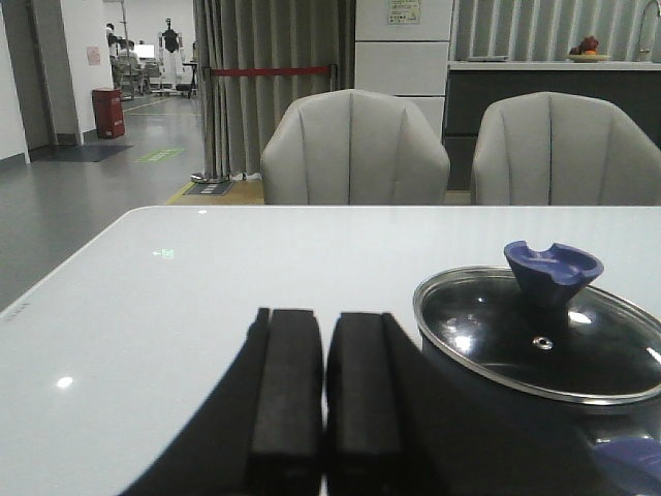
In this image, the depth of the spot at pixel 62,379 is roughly 436 mm.
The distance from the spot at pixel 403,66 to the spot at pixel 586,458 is 3052 mm.
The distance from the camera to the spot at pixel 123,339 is 497 mm.
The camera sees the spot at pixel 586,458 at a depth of 273 mm.
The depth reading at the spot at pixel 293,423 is 83 mm.
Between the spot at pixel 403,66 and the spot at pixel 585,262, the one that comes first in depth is the spot at pixel 585,262.
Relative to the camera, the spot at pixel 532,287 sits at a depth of 330 mm.
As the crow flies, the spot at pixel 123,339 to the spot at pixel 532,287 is 379 mm.
